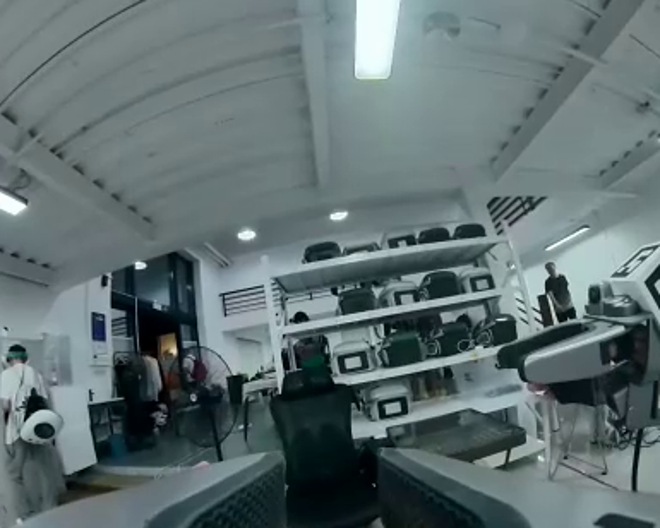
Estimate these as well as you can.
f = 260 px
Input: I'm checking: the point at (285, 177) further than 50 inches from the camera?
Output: Yep
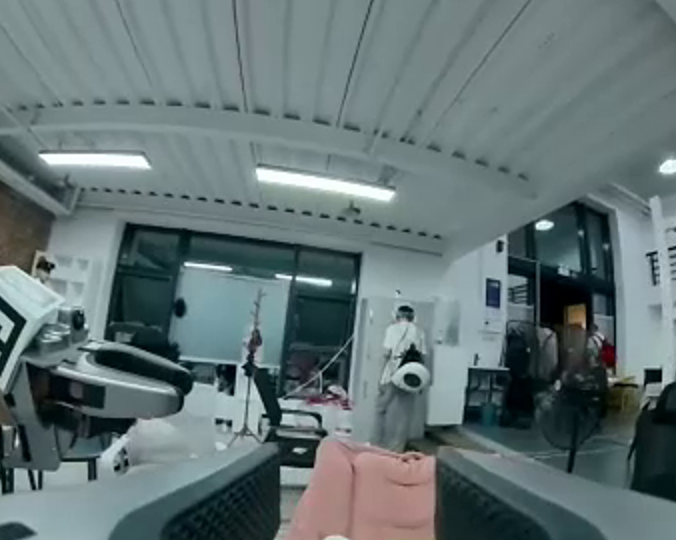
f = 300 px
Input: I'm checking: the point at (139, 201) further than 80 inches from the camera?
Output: Yep
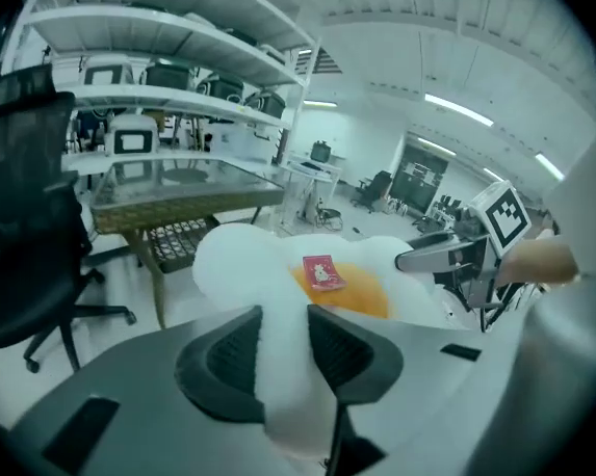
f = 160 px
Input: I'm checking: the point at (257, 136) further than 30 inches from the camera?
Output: Yep
